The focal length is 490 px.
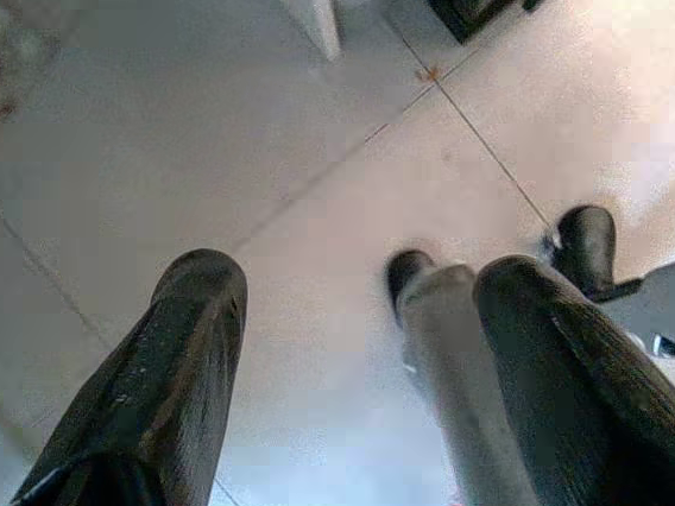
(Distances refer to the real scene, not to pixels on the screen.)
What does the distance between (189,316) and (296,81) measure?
0.585 meters

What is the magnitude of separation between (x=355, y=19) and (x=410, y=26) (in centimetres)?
8.1

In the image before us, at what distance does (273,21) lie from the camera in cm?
60.6

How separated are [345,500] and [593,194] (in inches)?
20.32

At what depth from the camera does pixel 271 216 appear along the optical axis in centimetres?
63.0

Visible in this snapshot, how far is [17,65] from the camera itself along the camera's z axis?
0.652 meters

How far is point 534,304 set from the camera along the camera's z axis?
0.081 meters

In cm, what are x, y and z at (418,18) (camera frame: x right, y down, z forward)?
(10.0, -28.9, 59.5)

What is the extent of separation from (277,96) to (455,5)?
0.769ft

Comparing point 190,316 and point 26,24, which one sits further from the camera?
point 26,24

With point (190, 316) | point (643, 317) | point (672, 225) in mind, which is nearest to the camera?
point (190, 316)

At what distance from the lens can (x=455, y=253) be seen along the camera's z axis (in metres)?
0.618

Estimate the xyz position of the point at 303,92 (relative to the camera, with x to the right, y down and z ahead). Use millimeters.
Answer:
(-43, -204, 612)

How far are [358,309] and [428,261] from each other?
0.110m

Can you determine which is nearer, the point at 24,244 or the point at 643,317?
the point at 643,317

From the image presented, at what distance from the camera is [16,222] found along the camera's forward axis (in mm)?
671

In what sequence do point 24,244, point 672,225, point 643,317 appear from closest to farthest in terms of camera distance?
point 643,317 < point 672,225 < point 24,244

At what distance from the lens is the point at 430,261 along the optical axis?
60.8cm

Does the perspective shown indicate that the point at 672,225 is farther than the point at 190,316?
Yes

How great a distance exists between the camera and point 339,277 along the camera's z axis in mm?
631

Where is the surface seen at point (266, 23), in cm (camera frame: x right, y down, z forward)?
(-8.9, -29.0, 60.7)

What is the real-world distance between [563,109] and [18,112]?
722mm

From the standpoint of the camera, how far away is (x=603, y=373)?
0.211ft
